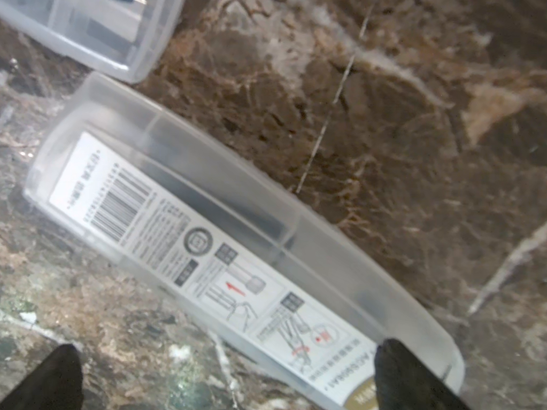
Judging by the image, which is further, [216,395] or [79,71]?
[216,395]

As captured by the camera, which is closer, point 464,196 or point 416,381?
point 416,381

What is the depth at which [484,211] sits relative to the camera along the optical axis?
0.366 ft

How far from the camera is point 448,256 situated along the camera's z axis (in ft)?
0.388

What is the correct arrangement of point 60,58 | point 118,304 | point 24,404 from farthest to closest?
1. point 118,304
2. point 60,58
3. point 24,404

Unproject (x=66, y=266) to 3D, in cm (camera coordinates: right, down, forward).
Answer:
(-7.6, 2.1, 12.6)

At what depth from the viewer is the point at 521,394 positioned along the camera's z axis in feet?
0.463

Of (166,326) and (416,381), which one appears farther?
(166,326)

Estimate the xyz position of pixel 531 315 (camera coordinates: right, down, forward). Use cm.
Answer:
(7.8, 3.0, 12.7)

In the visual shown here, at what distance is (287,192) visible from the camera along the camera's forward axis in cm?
11.0

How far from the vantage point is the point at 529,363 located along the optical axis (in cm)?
13.5

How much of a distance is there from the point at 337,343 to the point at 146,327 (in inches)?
2.79

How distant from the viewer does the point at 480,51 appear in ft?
0.304

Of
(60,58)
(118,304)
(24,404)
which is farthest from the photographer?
(118,304)

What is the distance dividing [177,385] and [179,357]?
0.047 feet

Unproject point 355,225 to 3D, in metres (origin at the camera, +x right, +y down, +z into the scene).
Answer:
(0.024, 0.005, 0.115)

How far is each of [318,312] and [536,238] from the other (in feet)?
0.215

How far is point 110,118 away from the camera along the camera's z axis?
8.6 centimetres

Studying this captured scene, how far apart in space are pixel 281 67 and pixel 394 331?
78 millimetres

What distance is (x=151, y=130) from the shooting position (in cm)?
8.6

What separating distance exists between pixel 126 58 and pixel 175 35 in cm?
1.8

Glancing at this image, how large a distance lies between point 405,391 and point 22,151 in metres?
0.124

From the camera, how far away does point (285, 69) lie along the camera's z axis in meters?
0.094
